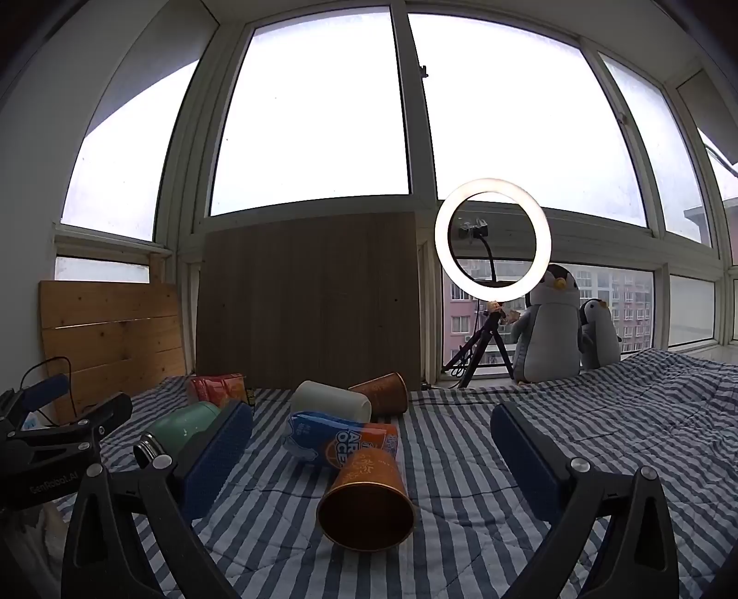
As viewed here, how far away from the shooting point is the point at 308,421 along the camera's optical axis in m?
0.299

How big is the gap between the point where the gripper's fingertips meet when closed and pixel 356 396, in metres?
0.256

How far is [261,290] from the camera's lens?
2.050 ft

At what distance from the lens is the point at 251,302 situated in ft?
2.050

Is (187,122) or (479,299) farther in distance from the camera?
(187,122)

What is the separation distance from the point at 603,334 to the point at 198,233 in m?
1.150

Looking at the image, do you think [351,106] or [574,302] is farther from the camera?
[351,106]

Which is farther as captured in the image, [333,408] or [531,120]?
[531,120]

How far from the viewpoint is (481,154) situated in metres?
0.646

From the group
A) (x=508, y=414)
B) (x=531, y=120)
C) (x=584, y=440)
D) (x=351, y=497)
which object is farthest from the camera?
(x=531, y=120)

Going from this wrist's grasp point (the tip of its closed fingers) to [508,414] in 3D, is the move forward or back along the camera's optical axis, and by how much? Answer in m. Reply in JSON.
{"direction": "back", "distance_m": 0.041}

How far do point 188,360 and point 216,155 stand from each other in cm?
64.2

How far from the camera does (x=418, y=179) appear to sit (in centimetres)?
63.9

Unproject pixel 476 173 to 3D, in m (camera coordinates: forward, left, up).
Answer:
(0.653, -0.286, 0.395)

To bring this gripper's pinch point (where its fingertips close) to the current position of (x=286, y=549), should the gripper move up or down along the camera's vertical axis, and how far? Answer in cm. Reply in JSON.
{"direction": "down", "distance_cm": 14.7}

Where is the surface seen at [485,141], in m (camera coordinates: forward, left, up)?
(0.642, -0.327, 0.507)

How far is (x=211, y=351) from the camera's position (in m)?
0.624

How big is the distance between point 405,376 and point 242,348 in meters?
0.376

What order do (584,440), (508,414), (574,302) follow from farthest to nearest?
(574,302) → (584,440) → (508,414)

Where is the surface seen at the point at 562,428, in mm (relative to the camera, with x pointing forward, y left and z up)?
(328, -284, -160)

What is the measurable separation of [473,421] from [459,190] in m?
0.442

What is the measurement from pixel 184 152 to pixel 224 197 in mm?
252

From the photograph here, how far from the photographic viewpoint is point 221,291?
63.6 cm

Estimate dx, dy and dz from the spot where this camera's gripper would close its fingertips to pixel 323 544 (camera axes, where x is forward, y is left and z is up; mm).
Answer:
(45, 39, -145)

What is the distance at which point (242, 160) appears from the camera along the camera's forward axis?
2.274ft

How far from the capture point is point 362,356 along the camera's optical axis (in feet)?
1.936

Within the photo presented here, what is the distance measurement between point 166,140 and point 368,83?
2.228ft
